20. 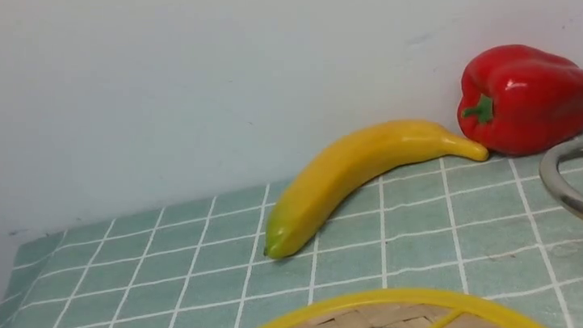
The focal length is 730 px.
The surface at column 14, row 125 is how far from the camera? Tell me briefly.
582 millimetres.
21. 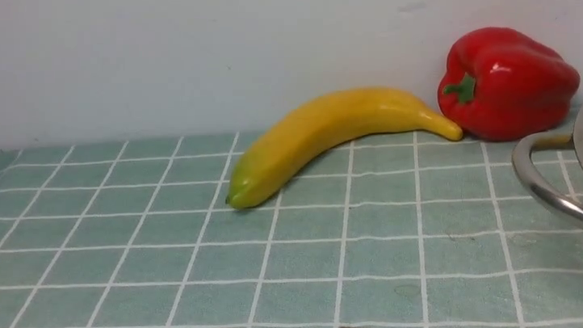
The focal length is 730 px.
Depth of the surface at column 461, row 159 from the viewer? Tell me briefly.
510 millimetres.
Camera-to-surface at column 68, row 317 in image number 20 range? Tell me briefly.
I'd say 506 millimetres.
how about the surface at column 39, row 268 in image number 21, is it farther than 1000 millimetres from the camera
nope
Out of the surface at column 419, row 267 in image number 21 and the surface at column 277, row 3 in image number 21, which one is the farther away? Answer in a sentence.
I think the surface at column 277, row 3 in image number 21.
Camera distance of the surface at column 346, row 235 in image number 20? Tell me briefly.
That's 497 millimetres.
